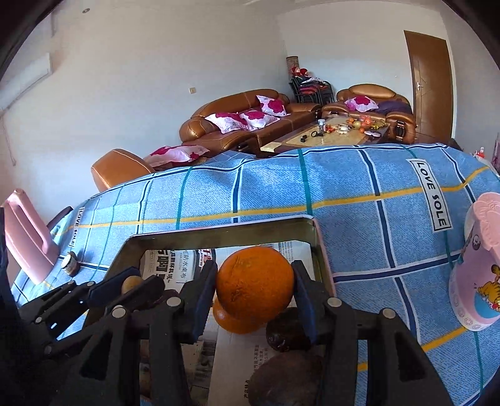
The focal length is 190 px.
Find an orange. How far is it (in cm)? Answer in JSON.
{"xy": [255, 281], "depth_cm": 9.4}
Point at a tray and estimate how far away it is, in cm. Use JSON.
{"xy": [219, 230], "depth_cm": 17.6}
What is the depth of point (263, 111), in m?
2.481
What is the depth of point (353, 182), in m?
0.181
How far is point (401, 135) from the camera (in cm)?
192.4
